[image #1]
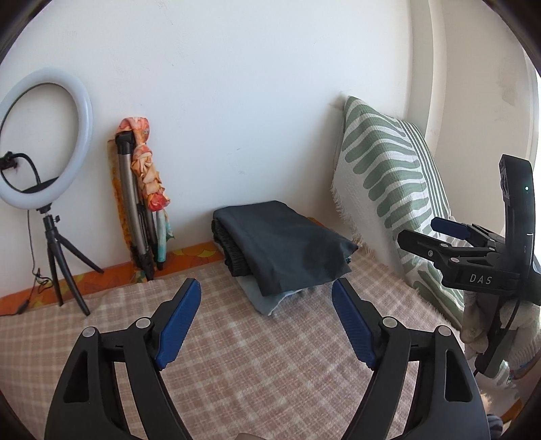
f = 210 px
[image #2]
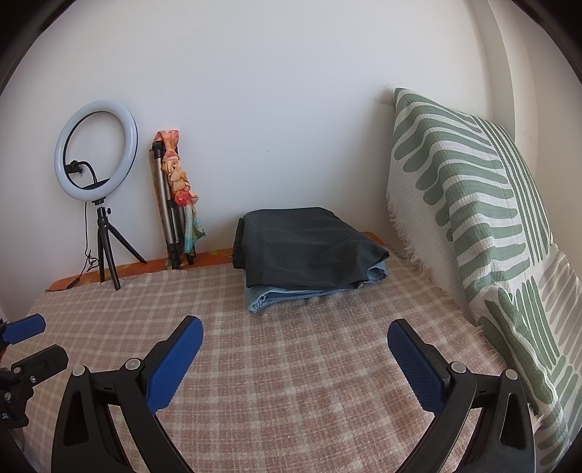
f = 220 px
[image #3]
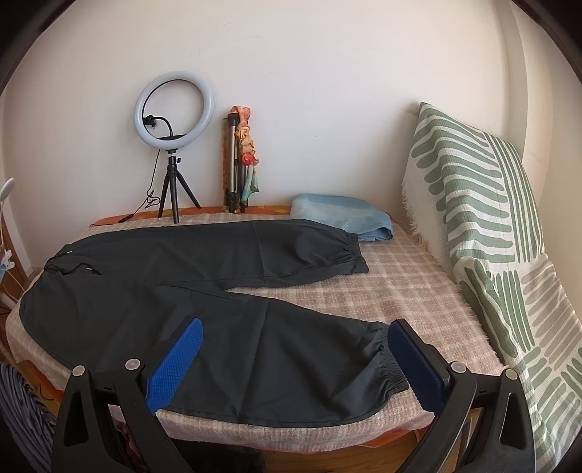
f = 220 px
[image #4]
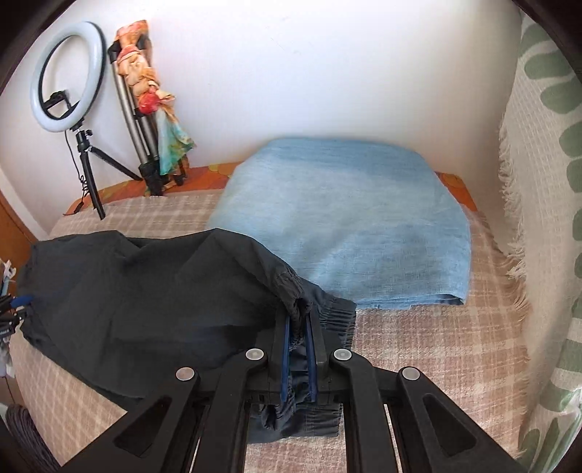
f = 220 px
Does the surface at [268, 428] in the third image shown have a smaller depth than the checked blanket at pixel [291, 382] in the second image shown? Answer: Yes.
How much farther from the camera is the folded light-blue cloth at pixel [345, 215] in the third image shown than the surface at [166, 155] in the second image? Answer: 22.1 centimetres.
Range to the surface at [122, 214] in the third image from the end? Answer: 46.6 centimetres.
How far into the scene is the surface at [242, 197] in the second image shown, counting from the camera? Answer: 52.9 centimetres.
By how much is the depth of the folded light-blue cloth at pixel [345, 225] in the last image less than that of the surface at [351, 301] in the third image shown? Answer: 18.8 centimetres.
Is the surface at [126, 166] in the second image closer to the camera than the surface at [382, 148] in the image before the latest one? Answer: Yes.
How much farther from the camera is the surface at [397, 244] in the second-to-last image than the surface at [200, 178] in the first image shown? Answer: 12.5 centimetres.
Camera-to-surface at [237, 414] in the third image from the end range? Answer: 20.8 centimetres.
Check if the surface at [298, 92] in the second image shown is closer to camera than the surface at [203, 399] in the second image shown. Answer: No.
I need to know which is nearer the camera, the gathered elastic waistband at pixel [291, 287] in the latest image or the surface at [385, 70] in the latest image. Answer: The gathered elastic waistband at pixel [291, 287] in the latest image.
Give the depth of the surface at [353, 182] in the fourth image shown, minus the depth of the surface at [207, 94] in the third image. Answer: -25.4 centimetres.
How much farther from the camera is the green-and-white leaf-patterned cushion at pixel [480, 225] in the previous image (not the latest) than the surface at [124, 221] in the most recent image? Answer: 11.5 centimetres.
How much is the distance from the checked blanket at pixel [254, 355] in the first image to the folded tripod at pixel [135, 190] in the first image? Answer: 34.5 centimetres.
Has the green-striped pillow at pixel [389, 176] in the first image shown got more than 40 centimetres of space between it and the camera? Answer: Yes.
